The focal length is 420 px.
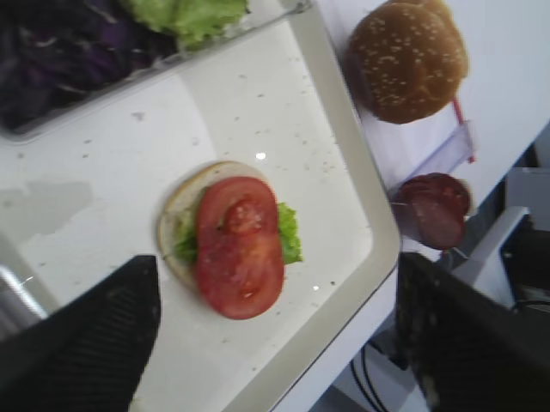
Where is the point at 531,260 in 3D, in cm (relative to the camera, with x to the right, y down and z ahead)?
(28.8, 8.4, 48.0)

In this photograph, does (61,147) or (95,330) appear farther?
(61,147)

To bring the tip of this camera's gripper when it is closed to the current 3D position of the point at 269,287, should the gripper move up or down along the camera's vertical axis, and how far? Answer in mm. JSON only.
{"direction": "down", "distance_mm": 39}

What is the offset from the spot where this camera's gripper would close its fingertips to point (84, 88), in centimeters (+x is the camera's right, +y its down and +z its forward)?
(-9.4, -7.5, 8.4)

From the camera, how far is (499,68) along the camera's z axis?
20.49 inches

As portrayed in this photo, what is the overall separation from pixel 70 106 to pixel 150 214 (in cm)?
8.0

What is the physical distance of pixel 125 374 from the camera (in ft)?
0.32

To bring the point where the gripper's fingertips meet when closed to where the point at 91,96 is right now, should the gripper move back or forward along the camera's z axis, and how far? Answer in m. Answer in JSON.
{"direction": "forward", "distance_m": 0.093}

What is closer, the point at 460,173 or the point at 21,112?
the point at 21,112

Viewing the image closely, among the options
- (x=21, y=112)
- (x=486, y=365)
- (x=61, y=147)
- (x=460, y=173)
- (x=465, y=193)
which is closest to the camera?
(x=486, y=365)

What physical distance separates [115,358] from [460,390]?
72 millimetres

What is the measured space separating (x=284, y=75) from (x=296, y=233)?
120 millimetres

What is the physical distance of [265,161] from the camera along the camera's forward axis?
0.30 m

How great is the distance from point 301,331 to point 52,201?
0.21 meters

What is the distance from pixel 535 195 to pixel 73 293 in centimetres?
198.5

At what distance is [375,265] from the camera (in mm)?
374

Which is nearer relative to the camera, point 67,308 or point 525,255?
point 67,308

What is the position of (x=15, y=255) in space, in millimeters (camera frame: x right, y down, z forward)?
(-131, 35, 213)

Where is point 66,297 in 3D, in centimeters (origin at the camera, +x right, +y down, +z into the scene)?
(-11.3, 6.0, 22.9)

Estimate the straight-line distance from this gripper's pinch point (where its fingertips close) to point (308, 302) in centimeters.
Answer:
22.9

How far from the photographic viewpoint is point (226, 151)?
28.4cm

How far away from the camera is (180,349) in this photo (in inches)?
10.71

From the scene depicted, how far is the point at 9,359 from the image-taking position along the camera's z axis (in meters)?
0.07

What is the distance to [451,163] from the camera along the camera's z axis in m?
0.46

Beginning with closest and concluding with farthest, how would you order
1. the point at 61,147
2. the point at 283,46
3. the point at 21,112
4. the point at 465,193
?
the point at 21,112 → the point at 61,147 → the point at 283,46 → the point at 465,193

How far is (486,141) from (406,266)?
461 mm

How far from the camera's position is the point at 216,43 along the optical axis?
0.26 meters
